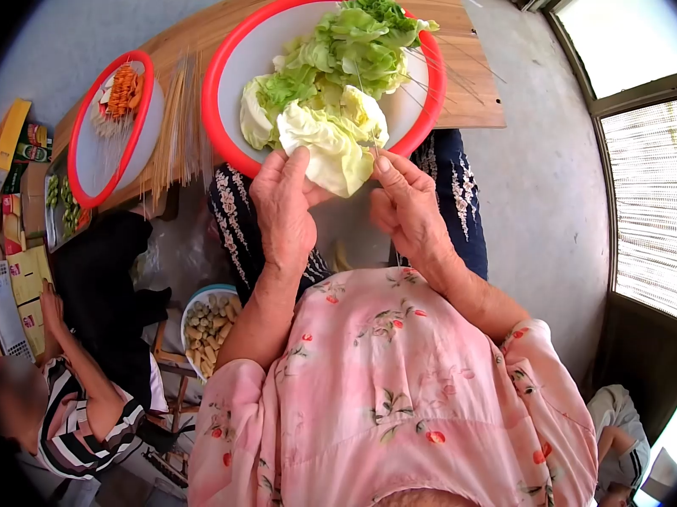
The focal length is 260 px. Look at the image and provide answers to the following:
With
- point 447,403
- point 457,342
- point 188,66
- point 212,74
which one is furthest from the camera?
point 188,66

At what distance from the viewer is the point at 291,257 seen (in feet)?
0.805

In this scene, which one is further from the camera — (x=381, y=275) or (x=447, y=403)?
(x=381, y=275)

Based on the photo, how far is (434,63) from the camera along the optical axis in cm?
28.3

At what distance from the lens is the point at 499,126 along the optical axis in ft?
1.303

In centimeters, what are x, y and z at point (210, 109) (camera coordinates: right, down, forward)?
(-20.0, -21.9, 31.9)

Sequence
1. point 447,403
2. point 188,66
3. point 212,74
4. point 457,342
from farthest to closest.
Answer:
point 188,66 > point 212,74 > point 457,342 > point 447,403

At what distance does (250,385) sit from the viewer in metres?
0.220

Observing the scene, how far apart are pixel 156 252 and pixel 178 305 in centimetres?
21.3

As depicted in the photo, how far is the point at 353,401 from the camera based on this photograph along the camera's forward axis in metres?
0.197

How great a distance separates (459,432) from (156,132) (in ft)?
2.340

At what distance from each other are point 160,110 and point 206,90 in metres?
0.242

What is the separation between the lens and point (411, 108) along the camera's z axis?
0.394 meters

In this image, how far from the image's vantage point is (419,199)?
0.795ft

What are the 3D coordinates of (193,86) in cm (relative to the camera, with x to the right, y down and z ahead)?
(-32.6, -36.2, 41.8)

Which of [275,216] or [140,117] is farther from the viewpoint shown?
[140,117]

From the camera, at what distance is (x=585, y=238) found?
2.296ft

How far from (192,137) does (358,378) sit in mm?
526

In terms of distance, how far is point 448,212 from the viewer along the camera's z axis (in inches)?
16.70

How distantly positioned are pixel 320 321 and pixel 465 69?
533 mm

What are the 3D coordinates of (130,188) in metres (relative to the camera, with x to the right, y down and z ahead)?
(-0.512, -0.153, 0.472)

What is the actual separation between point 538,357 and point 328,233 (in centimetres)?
64.8

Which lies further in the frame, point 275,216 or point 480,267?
point 480,267
